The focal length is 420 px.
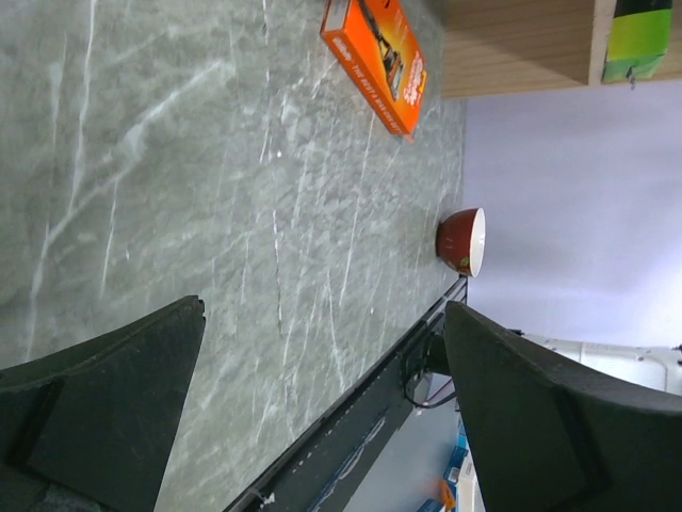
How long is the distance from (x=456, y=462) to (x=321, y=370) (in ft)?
2.336

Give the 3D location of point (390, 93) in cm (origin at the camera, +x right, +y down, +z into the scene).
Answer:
(5.2, -17.0, 42.8)

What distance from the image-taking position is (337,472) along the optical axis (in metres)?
0.456

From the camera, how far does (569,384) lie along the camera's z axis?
7.5 centimetres

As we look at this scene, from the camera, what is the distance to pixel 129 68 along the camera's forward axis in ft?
0.684

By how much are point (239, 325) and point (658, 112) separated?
768 millimetres

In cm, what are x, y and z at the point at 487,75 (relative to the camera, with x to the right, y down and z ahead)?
(22.1, -27.3, 61.7)

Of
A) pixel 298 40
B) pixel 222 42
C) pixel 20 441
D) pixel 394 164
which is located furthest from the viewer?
pixel 394 164

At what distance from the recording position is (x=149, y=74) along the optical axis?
21.8cm

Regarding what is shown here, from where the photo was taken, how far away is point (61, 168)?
0.186 m

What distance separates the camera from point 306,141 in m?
0.349

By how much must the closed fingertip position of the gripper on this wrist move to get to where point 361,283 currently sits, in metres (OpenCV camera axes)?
(0.031, 0.010, 0.318)

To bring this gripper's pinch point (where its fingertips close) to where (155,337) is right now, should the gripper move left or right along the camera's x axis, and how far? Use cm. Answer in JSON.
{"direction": "left", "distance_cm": 4.3}

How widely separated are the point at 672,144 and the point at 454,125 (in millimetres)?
356

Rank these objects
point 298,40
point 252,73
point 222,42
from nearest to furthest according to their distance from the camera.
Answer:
point 222,42, point 252,73, point 298,40

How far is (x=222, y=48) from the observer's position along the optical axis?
10.21 inches

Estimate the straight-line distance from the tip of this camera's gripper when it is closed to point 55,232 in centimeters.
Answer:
13.2

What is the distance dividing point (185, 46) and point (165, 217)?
98mm

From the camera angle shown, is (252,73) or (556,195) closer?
(252,73)

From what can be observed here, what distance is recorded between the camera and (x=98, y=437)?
85 mm

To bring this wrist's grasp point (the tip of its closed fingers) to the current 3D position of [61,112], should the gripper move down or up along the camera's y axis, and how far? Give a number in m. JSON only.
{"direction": "up", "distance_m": 0.083}

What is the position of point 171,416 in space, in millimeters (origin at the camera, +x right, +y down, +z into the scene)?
(-49, 46, 121)

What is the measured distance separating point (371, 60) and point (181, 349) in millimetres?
341

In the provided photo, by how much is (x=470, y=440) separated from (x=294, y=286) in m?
0.250

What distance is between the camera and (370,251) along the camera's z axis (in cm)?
47.9

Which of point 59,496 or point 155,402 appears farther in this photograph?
point 155,402

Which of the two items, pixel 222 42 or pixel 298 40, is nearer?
pixel 222 42
